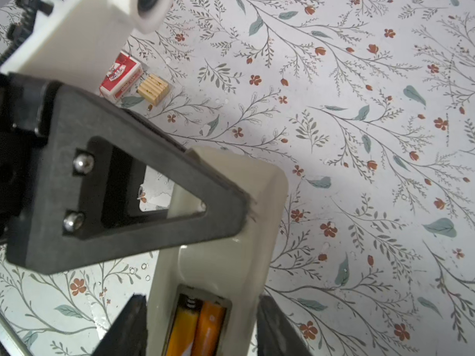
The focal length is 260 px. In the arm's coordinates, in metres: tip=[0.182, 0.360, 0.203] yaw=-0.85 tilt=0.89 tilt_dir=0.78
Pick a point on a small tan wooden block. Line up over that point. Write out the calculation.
Small tan wooden block: pixel (154, 88)
Where the gripper would land: (201, 306)
Offset right in the image ≈ -0.069 m
Offset up in the image ≈ 0.227 m
Image right, in the arm's axes = (cos(yaw), sin(yaw)) = (cos(-0.85), sin(-0.85)) = (0.660, -0.751)
Image up, in the arm's axes = (-sin(yaw), cos(yaw)) = (0.751, 0.660)
Move = offset right × image right + offset up × image up = -0.069 × (0.660, -0.751) + 0.227 × (0.751, 0.660) = (0.125, 0.202) m
Goal = tip + move = (0.182, 0.360) + (0.125, 0.202) = (0.307, 0.562) m
Distance to move = √(0.125² + 0.202²) = 0.238 m
Already lined up (within 0.02 m)? 0.238 ≥ 0.02, so no
